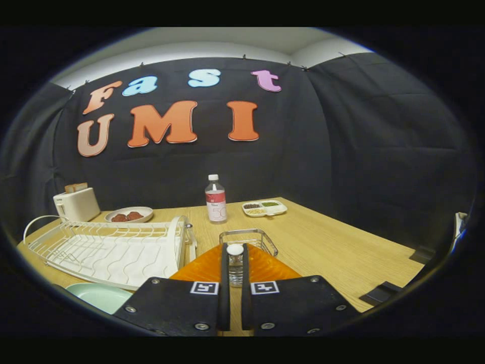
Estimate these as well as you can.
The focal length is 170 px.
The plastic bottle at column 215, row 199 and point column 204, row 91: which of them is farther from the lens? point column 204, row 91
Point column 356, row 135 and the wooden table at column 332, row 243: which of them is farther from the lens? point column 356, row 135
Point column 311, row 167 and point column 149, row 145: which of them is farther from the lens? point column 311, row 167
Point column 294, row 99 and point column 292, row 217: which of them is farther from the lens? point column 294, row 99
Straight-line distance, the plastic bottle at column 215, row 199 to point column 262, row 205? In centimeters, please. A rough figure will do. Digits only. 23
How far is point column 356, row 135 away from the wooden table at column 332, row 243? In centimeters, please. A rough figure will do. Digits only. 68
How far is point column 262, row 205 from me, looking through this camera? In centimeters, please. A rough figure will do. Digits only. 65
